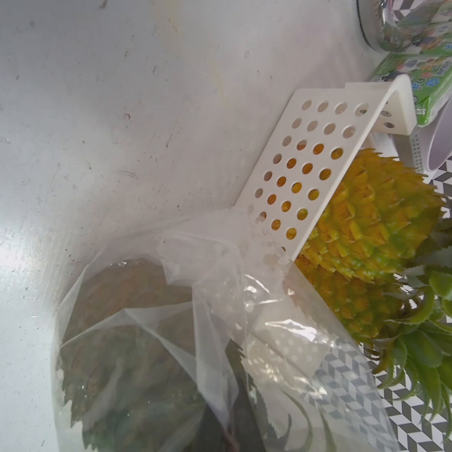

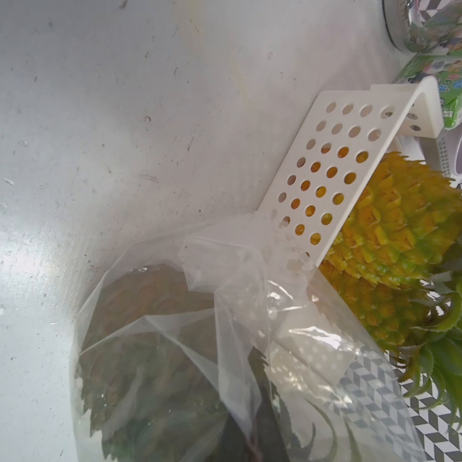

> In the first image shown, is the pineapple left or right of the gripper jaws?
Right.
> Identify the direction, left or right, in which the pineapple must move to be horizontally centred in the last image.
Left.
